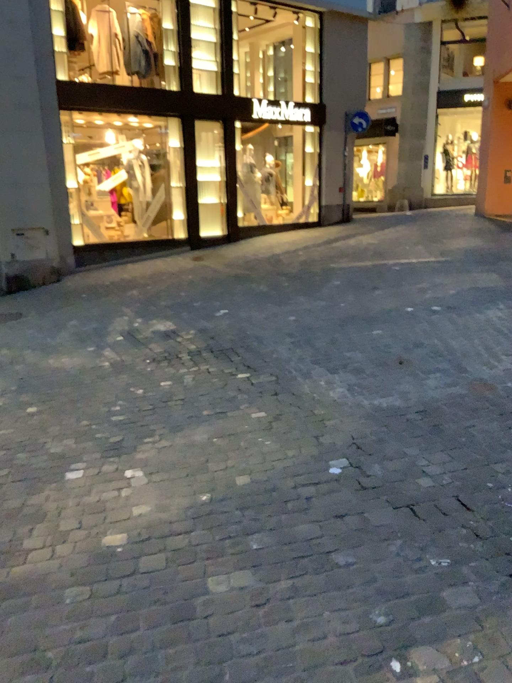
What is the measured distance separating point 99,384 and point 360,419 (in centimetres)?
224

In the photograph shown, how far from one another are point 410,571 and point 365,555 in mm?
177

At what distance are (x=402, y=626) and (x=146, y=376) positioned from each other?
128 inches

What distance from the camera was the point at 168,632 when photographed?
1.82 metres

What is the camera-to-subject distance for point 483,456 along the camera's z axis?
2.77 meters

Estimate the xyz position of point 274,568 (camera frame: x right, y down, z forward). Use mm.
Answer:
(72, 857, 2078)

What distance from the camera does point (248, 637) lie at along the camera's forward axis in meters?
1.77

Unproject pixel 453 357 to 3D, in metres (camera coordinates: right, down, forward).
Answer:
(1.48, 0.18, 4.25)

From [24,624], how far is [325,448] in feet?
5.44

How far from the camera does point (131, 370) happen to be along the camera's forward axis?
4832 mm

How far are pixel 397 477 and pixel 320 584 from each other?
0.82m

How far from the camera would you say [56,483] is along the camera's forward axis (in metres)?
2.92

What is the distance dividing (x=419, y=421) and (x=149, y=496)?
1562mm

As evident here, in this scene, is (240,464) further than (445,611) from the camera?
Yes

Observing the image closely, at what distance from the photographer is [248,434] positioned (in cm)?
333

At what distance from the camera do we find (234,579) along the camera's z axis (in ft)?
6.70

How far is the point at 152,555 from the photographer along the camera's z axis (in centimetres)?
222

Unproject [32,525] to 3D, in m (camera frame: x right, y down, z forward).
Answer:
(-0.99, 0.85, 2.53)

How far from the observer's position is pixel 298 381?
13.6 ft
